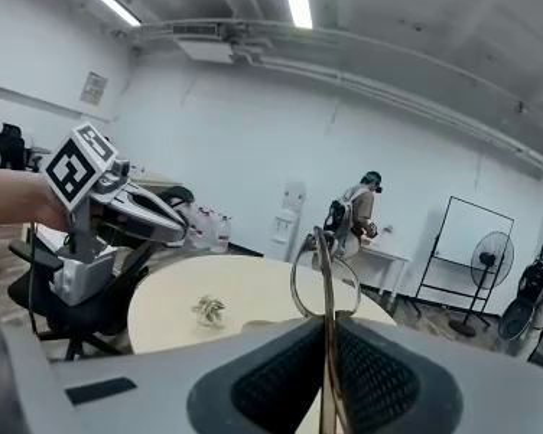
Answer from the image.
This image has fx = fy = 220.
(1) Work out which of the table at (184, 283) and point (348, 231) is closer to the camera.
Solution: the table at (184, 283)
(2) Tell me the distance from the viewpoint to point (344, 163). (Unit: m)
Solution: 2.887 m
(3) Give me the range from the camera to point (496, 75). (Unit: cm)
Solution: 167.9 cm
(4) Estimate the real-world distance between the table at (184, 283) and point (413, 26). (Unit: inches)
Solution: 139.9 in
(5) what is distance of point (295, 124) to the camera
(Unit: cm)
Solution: 304.6 cm
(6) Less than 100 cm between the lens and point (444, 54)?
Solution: no
